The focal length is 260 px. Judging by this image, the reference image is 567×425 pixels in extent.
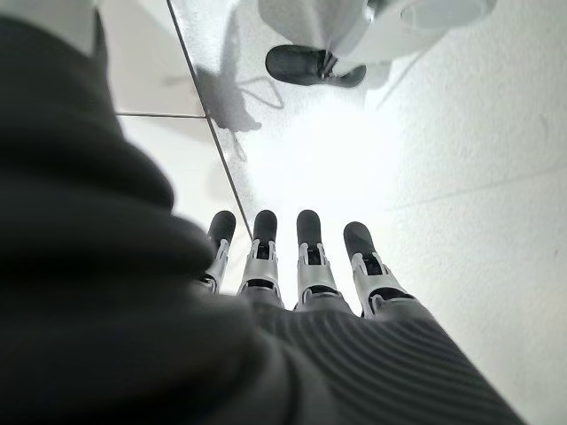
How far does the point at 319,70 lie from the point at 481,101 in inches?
11.92

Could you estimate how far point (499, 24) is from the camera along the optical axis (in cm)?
43.5

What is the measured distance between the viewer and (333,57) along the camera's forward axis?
1.416 ft

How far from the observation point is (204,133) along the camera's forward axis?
450 millimetres

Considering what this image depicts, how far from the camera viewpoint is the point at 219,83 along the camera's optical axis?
525mm

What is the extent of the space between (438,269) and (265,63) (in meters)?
0.58

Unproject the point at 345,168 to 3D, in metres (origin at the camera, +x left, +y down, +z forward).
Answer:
(-0.175, -0.097, 0.550)

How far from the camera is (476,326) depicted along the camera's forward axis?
2.078 feet

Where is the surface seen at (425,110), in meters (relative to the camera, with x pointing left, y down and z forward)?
(-0.309, -0.197, 0.495)

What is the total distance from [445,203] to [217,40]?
22.01 inches

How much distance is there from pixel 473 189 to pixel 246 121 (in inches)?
18.87

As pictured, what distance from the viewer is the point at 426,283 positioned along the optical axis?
0.61 m

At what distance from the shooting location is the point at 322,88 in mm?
506

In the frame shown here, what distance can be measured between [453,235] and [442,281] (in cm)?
11.6

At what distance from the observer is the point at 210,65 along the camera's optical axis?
516 millimetres

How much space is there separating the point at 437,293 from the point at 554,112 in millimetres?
420

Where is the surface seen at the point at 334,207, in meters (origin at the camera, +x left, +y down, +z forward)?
(-0.162, -0.016, 0.581)

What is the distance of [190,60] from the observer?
1.692ft
